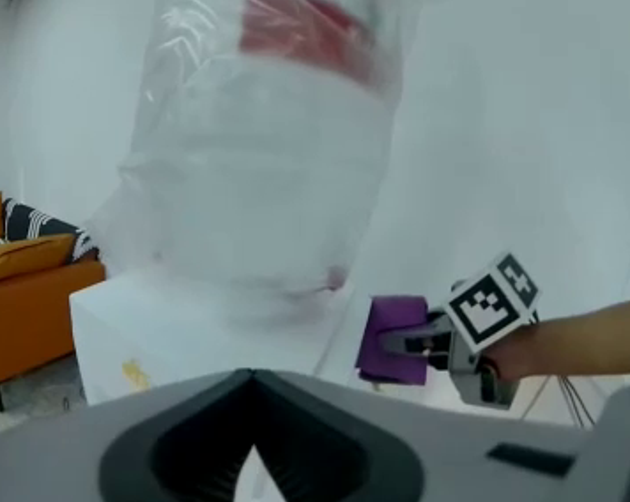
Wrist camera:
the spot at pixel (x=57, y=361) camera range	90.6 cm
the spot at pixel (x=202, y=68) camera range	14.9 cm
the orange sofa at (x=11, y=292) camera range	57.2 cm
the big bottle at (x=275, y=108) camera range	16.6 cm
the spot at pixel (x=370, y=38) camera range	18.6 cm
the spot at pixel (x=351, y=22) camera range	16.9 cm
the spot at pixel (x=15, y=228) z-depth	111.9 cm
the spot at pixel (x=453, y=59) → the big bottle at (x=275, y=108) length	59.6 cm
